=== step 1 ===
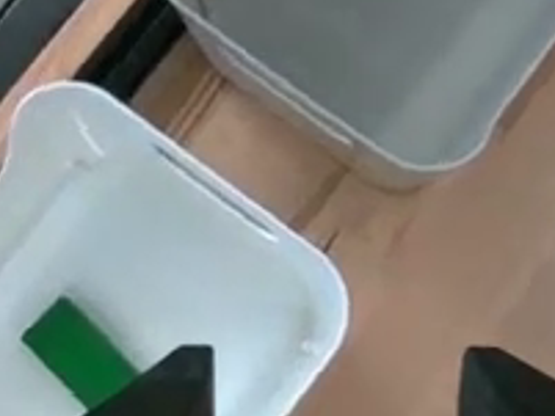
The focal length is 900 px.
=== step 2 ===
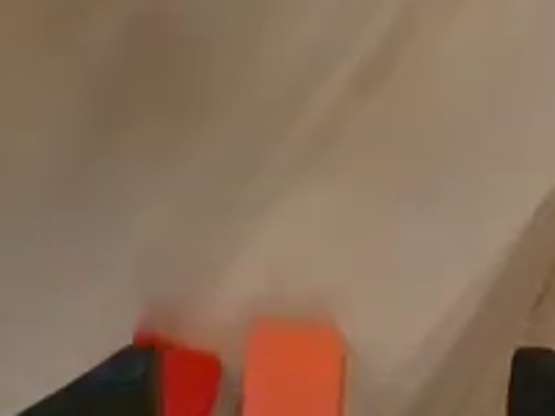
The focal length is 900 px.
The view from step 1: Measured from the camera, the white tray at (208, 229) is 372 mm away.
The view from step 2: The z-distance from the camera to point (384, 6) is 265 mm.
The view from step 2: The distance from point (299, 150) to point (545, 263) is 85 mm.
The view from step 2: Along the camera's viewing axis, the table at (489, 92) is 270 mm out.
